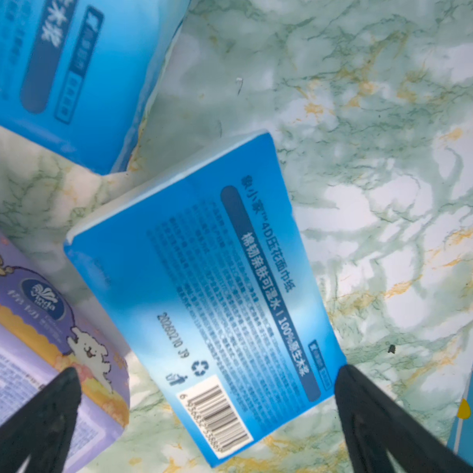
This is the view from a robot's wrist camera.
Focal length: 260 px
In the camera picture, the vertical way to aim at the blue-and-white pack at (x=188, y=257) is up.
The blue-and-white pack at (x=188, y=257) lies ahead of the gripper tips, along the gripper axis, by 2.3 cm.
Relative to the jaws, the side-to-side position of the blue-and-white pack at (x=188, y=257) is 0.6 cm left.
